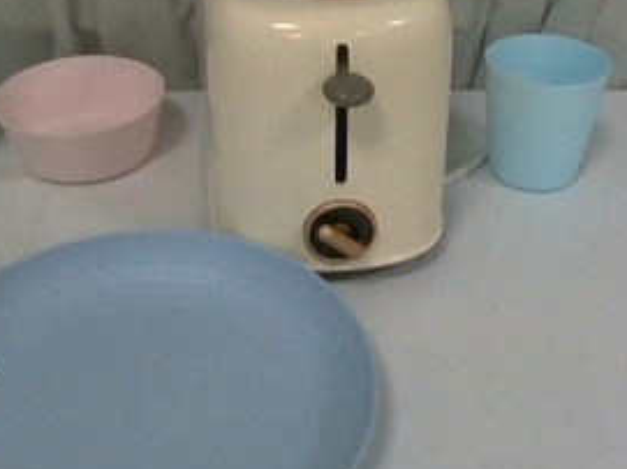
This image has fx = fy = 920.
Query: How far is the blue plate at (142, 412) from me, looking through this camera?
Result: 17.1 in.
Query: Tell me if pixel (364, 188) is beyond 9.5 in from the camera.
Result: Yes.
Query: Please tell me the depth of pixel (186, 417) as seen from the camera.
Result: 17.1 in.
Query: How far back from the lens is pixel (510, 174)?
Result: 23.8 in.
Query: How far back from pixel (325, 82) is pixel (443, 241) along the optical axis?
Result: 5.1 in.
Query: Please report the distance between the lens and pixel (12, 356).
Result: 18.0 in.
